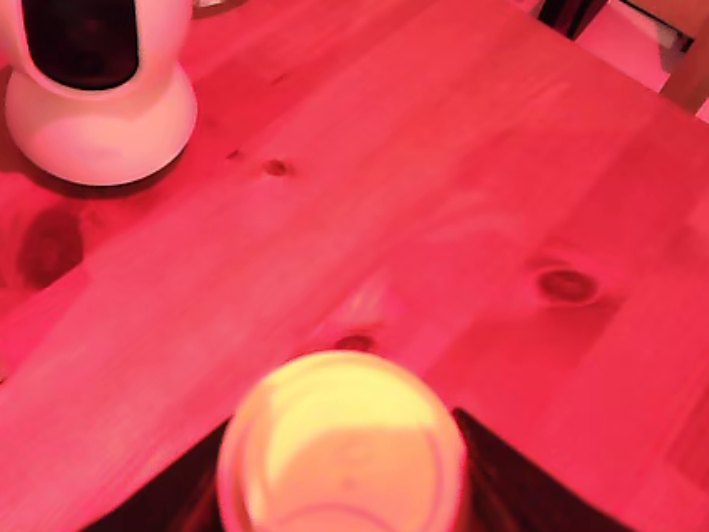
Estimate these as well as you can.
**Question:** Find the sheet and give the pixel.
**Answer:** I can't tell, because I don't see any sheet.

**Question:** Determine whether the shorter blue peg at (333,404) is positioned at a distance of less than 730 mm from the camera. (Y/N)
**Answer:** This image doesn't seem to have a shorter blue peg in it.

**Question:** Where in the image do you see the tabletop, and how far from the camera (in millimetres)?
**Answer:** (443,196), 366 mm

